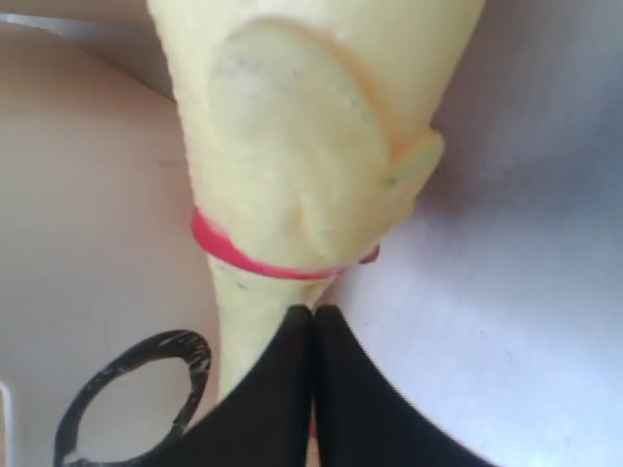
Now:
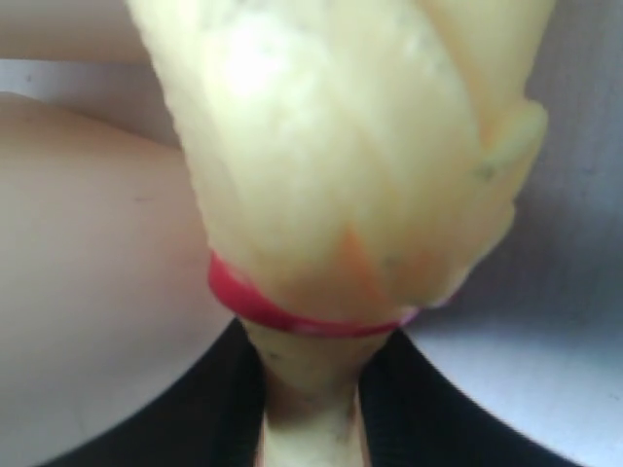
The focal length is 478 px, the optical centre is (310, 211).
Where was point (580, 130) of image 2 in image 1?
[492, 144]
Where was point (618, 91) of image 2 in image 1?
[522, 119]
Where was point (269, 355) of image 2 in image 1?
[237, 283]
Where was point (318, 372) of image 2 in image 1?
[271, 298]
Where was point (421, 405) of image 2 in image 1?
on the gripper
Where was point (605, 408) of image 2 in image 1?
[484, 351]
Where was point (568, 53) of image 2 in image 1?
[492, 82]
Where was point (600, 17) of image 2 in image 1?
[518, 58]
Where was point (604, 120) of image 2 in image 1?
[509, 138]
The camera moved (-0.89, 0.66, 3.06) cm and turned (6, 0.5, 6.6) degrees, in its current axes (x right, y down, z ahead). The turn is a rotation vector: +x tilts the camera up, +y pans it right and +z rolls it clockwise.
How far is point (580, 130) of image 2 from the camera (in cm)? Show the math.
Same point in image 1: (492, 144)
Lens distortion: small
Without the rotation = (492, 144) rotated by (-6, -0.5, -6.6) degrees = (479, 175)
Disparity in x = 479 − 580 = -101 px
Pixels from centre = 479 − 310 = 169 px
Depth = (focal length × move right − pixels from centre × move ahead) / disparity = (478 × (-0.89) − 169 × 3.06) / (-101) = (-425.42 − 517.14) / (-101) = -942.56 / (-101) = 9.3 cm
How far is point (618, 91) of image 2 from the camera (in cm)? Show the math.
Same point in image 1: (522, 119)
Lens distortion: small
Without the rotation = (522, 119) rotated by (-6, -0.5, -6.6) degrees = (505, 147)
Disparity in x = 505 − 618 = -113 px
Pixels from centre = 505 − 310 = 195 px
Depth = (focal length × move right − pixels from centre × move ahead) / disparity = (478 × (-0.89) − 195 × 3.06) / (-113) = (-425.42 − 596.7) / (-113) = -1022.12 / (-113) = 9.0 cm
